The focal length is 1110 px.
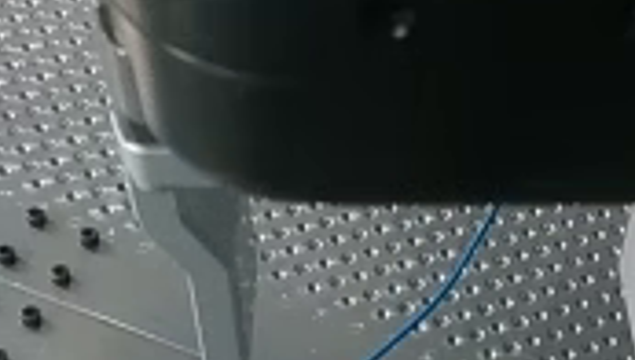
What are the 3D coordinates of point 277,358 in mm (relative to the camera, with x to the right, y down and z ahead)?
(-20, 89, 552)

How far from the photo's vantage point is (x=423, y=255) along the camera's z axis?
2.038 feet

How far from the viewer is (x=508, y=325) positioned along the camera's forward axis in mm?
594

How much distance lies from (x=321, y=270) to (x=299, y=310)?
0.032m

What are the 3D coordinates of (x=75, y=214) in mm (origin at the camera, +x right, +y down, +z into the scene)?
(-129, 19, 600)

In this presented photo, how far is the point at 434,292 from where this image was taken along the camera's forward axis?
602mm

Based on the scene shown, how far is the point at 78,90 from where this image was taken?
2.211ft

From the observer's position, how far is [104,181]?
0.621m

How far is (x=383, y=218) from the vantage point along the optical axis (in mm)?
637

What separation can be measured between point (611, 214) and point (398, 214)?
0.445 feet

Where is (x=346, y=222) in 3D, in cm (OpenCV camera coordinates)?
(1.7, 2.4, 63.0)

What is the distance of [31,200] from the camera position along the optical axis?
0.603 m

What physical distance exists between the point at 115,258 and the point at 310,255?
0.104 meters

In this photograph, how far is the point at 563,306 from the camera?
2.004 feet

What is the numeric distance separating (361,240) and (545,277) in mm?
107

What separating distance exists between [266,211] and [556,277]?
168 millimetres

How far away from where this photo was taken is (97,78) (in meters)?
0.683
